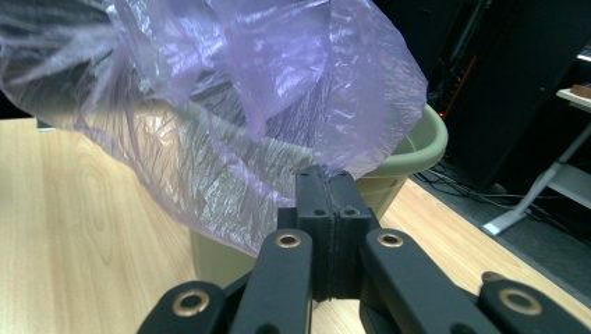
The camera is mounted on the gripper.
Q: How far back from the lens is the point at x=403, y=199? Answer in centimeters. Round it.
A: Its depth is about 49 centimeters.
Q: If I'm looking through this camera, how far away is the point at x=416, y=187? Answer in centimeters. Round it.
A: It's 53 centimeters away.
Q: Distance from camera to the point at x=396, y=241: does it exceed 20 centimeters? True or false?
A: false
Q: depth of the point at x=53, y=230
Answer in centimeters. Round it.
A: The camera is 31 centimeters from the point at x=53, y=230.
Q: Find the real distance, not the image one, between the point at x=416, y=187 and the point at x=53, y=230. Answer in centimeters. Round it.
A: Approximately 51 centimeters.
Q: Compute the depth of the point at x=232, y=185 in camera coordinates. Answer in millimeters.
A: Roughly 123 millimeters from the viewpoint.
